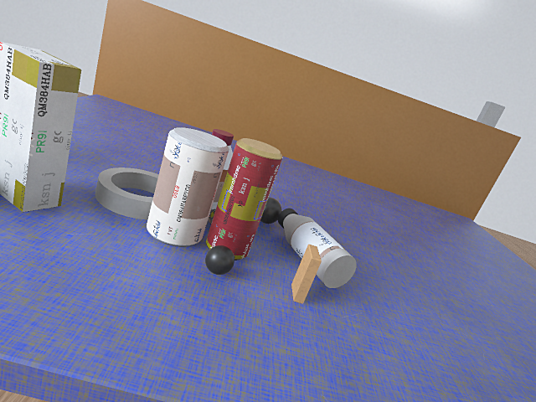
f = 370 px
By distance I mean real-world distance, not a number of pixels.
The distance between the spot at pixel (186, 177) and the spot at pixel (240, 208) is 6.6cm.
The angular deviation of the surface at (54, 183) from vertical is 0°.
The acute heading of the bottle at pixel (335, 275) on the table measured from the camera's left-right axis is 63°.
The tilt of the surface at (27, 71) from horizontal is 90°.
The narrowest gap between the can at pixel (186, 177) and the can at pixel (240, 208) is 0.5cm.
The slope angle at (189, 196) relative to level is 90°.
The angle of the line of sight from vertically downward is 71°.
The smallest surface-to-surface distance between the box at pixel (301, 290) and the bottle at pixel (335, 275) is 2.4cm.
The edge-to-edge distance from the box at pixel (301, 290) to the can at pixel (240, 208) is 6.2cm.
